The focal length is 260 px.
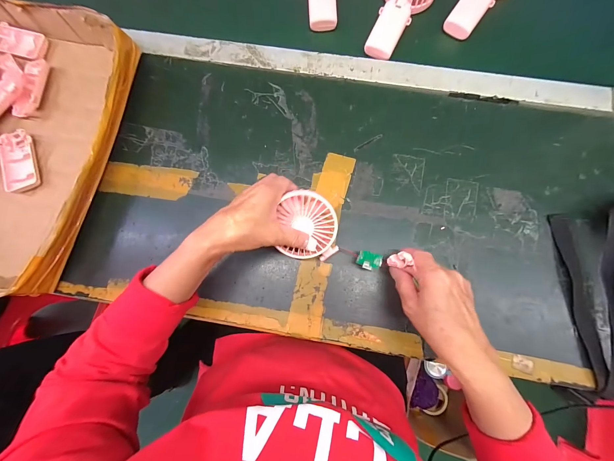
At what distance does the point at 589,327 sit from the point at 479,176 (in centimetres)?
24.3

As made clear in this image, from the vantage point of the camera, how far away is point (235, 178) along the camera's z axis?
39.7cm

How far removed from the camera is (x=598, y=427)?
32.61 inches

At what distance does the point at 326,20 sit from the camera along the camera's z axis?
1.385 feet

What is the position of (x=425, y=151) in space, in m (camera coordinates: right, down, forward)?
(0.179, -0.120, 0.396)

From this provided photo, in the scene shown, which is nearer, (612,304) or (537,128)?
(612,304)

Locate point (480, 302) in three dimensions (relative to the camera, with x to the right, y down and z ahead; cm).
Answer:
(23.8, 9.9, 35.8)

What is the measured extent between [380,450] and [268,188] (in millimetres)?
263

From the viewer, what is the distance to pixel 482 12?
1.340ft

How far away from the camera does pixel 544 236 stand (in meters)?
0.370

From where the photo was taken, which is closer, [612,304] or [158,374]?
[612,304]

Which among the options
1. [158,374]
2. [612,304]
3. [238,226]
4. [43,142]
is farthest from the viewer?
[158,374]

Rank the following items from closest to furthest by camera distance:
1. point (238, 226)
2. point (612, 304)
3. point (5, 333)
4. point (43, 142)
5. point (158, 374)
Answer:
1. point (238, 226)
2. point (612, 304)
3. point (43, 142)
4. point (158, 374)
5. point (5, 333)

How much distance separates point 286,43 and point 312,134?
316mm

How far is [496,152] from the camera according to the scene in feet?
1.294

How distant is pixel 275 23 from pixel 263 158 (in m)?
0.370

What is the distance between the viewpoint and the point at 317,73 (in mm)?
419

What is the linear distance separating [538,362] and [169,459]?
42.8 centimetres

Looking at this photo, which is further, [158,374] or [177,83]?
[158,374]

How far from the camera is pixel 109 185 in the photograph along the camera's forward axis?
15.32 inches

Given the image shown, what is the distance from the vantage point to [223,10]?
524 mm

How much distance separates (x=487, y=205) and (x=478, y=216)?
21 millimetres

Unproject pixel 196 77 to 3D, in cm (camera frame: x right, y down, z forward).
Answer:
(-17.8, -24.8, 42.2)
